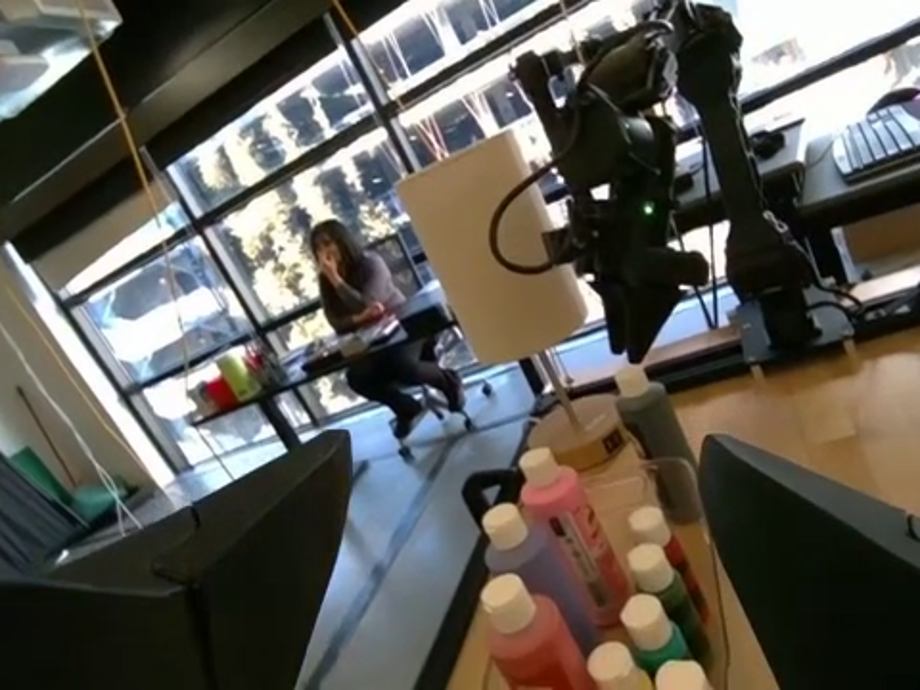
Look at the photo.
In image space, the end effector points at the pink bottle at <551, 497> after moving down.
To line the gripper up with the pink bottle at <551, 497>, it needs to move 5.6 centimeters right.
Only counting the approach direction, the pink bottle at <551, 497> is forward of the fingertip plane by 32.9 centimeters.
